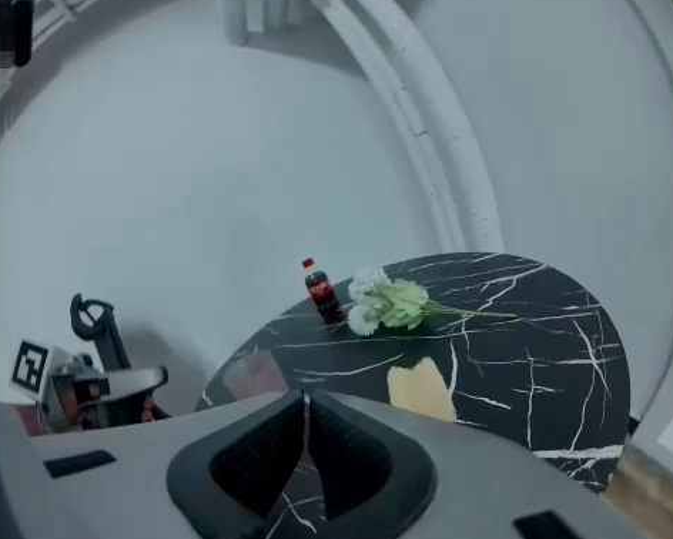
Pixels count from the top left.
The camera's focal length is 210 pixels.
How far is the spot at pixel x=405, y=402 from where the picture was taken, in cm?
21.3
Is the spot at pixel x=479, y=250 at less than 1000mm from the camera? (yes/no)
yes
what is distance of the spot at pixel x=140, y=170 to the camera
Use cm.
68.8
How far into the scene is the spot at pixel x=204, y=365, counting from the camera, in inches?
33.7
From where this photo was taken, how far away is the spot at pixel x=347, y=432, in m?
0.072
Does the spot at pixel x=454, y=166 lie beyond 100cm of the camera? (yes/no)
no
